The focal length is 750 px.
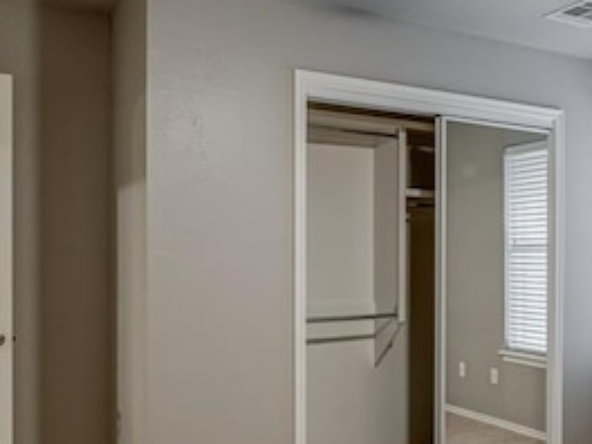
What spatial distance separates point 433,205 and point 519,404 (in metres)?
1.27

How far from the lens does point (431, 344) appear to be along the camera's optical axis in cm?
452

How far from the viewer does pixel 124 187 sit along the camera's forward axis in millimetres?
3688

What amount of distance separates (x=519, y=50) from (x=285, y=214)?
5.76ft

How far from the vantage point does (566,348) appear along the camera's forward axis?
4.23 meters

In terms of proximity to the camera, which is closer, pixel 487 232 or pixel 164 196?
pixel 164 196

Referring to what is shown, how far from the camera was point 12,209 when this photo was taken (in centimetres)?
368

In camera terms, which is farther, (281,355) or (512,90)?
(512,90)

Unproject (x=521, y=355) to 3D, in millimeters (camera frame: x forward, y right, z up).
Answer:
(4198, 1312, -776)

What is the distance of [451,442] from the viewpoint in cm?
394

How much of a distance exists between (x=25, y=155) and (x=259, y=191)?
1169 mm

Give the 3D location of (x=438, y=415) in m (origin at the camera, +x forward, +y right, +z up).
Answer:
(3.91, 0.77, -1.04)

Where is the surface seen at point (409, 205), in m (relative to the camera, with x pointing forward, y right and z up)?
(4.31, 0.67, 0.09)

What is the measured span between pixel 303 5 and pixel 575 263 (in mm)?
2150

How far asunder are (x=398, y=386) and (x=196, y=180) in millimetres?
1932

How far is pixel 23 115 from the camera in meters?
3.81

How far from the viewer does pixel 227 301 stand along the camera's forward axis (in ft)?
11.1

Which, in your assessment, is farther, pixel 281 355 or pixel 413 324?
pixel 413 324

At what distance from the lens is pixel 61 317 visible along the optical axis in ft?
12.6

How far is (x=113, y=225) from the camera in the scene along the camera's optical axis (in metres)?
3.91

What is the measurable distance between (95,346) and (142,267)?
2.60 feet
